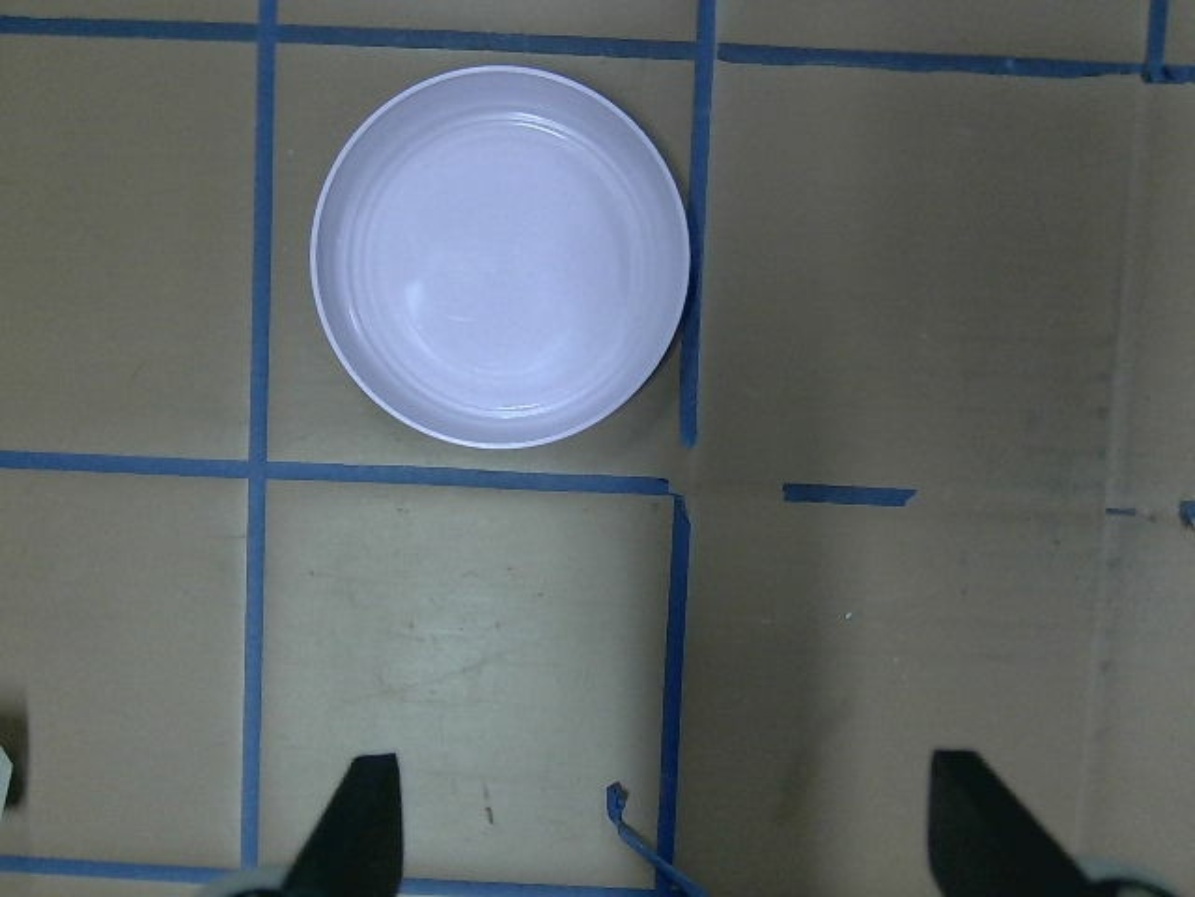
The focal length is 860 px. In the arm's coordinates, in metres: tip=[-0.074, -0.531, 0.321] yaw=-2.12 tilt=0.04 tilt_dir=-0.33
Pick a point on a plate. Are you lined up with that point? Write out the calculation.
Plate: at (499, 232)
Where the gripper would land: (631, 517)
Gap right in the picture: about -0.072 m
Gap up in the picture: about 0.159 m
Picture right, in the arm's axes = (cos(yaw), sin(yaw)) = (cos(-2.12), sin(-2.12)) = (-0.522, -0.853)
Picture up, in the arm's axes = (-sin(yaw), cos(yaw)) = (0.853, -0.522)
Move = gap right * picture right + gap up * picture up = -0.072 * (-0.522, -0.853) + 0.159 * (0.853, -0.522) = (0.173, -0.022) m
Target = tip + move = (-0.074, -0.531) + (0.173, -0.022) = (0.099, -0.553) m
Distance to move = sqrt(0.173^2 + (-0.022)^2) = 0.174 m
Lined up (within 0.02 m)? 0.174 >= 0.02, so no
